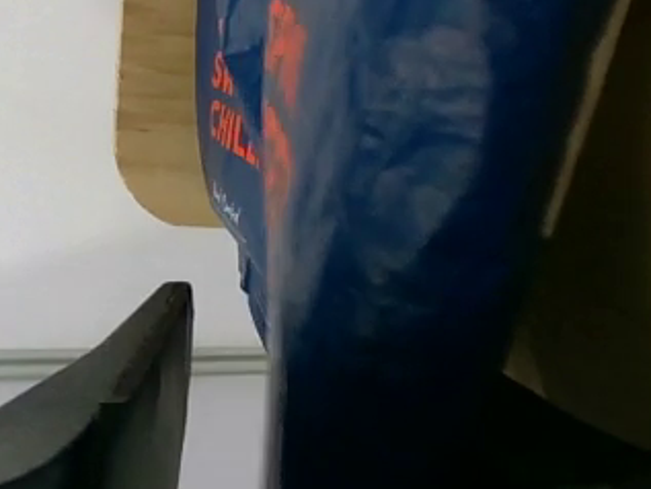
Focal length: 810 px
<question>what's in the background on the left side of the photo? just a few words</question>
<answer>plain white surface and light wood</answer>
<question>Length of the straight line joining the blue bag at pixel column 444, row 107 and point column 13, row 453 (mm)?</question>
<answer>50 mm</answer>
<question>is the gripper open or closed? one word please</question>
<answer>open</answer>
<question>Say the depth of point column 623, row 194. [mm]</question>
<answer>110 mm</answer>
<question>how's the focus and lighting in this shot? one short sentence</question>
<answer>it's a bit blurry, with the right side a lot darker than the left.</answer>
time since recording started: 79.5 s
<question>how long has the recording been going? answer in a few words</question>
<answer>79.5 seconds</answer>
